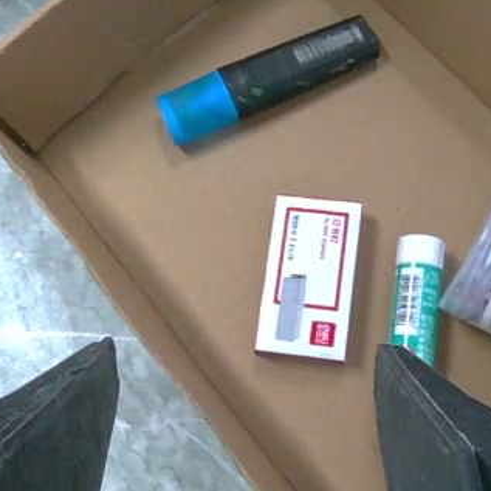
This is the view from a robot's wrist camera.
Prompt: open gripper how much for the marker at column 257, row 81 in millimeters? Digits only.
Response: 25

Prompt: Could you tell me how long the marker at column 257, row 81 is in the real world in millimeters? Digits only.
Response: 103

